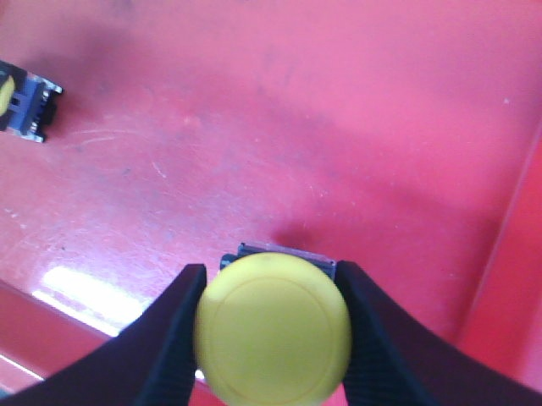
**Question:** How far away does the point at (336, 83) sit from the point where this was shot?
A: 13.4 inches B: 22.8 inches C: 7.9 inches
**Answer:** C: 7.9 inches

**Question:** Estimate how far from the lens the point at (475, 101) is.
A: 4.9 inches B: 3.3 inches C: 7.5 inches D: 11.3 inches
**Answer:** C: 7.5 inches

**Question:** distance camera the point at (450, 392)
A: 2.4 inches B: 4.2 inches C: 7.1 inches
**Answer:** A: 2.4 inches

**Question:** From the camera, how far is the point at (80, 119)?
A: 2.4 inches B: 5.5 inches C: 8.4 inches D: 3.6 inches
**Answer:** C: 8.4 inches

